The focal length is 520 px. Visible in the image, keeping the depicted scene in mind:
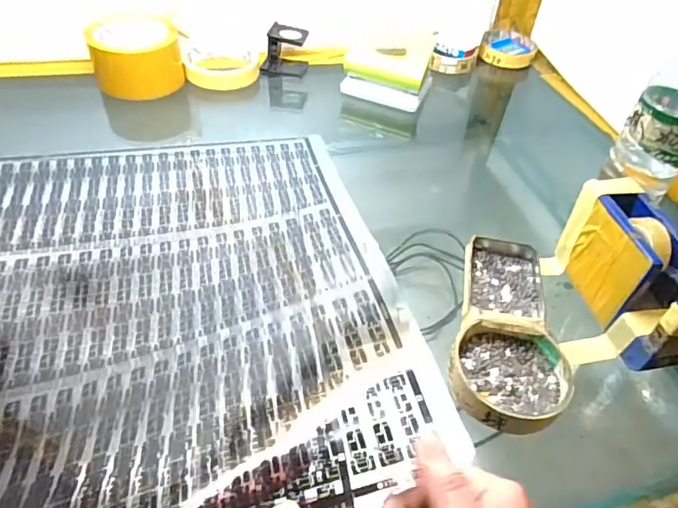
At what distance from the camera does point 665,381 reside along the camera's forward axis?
54.6 centimetres

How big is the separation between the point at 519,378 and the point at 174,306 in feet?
0.836

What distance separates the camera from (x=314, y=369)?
30.3cm

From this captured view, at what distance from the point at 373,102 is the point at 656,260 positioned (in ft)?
1.318

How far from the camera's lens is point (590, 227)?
15.83 inches

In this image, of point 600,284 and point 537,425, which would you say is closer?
point 537,425

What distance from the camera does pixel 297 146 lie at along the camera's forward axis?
555mm

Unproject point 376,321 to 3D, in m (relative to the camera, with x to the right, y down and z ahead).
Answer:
(0.024, 0.042, 0.323)

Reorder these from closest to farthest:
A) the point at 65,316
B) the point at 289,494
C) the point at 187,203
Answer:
the point at 289,494, the point at 65,316, the point at 187,203

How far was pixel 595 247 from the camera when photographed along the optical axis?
398 millimetres

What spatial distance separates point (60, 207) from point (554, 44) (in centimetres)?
68.8

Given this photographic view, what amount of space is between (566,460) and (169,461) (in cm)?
39.3

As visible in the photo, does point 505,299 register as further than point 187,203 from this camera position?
No

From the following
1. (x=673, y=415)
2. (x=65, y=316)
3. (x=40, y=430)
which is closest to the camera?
(x=40, y=430)

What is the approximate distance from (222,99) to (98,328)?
39.5 cm

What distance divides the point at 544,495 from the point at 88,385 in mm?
403

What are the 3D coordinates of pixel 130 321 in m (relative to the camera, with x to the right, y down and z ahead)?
(-0.148, 0.048, 0.379)

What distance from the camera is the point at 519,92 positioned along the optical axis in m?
0.927

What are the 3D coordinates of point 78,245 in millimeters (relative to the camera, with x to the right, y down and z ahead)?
(-211, -7, 435)

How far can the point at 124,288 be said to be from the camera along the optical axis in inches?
15.87

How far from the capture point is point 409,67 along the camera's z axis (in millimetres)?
611

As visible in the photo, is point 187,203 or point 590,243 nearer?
point 590,243

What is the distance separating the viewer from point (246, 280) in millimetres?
394
